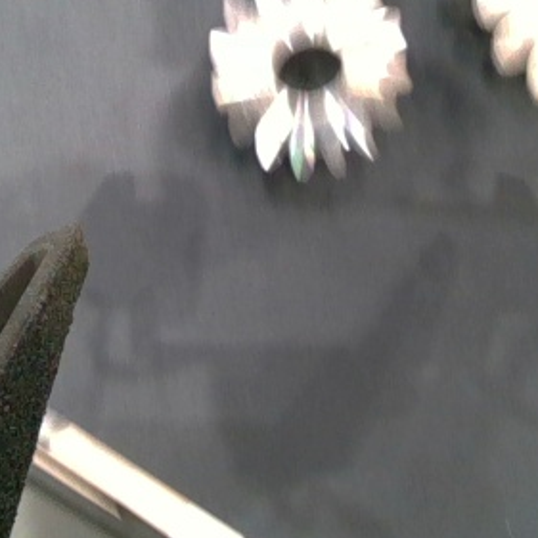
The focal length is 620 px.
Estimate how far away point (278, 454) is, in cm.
20.6
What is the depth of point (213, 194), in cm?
17.0
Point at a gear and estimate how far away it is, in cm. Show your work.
Position in the image: (309, 43)
Edges: (214, 75), (402, 50)
Size in the image = sqrt((402 - 214)**2 + (75 - 50)**2) = 190 px
True size ~ 4.0 cm
Distance = focal length * true size / size in the image = 620 * 4.0 / 190 = 13.1 cm
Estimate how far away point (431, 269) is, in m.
0.176
